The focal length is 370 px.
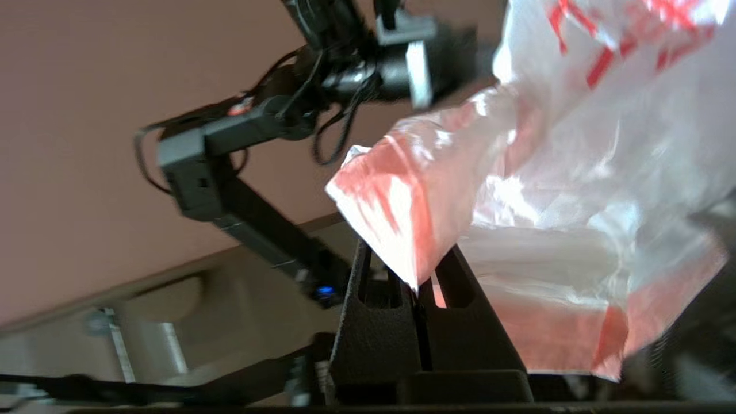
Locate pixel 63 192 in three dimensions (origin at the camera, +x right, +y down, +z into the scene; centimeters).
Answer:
(-59.1, -3.0, 70.9)

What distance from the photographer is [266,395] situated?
380 mm

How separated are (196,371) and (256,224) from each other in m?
0.634

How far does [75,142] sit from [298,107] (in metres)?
0.581

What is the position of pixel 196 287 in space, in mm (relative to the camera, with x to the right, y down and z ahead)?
(-419, 193, 898)

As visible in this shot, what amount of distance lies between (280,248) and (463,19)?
0.617 m

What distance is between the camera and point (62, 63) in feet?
2.124

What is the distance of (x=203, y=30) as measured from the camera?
2.239ft

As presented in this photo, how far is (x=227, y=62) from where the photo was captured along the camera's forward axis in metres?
0.706

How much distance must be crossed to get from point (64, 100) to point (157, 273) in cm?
37.3

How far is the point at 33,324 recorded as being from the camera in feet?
2.453

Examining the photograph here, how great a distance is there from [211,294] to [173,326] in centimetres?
12.0

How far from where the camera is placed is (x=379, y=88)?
35.3 centimetres

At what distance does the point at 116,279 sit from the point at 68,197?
0.187 m

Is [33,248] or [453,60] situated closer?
[453,60]

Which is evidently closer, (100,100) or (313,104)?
(313,104)

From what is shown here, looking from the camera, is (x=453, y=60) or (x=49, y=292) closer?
(x=453, y=60)

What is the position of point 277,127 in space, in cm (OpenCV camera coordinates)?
(-9.4, -8.4, 38.3)

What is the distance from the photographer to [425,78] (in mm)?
331

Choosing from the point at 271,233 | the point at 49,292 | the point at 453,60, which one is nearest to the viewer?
the point at 453,60

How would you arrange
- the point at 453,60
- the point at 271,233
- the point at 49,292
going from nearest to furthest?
1. the point at 453,60
2. the point at 271,233
3. the point at 49,292

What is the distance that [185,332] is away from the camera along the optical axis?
906mm

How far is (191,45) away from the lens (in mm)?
685
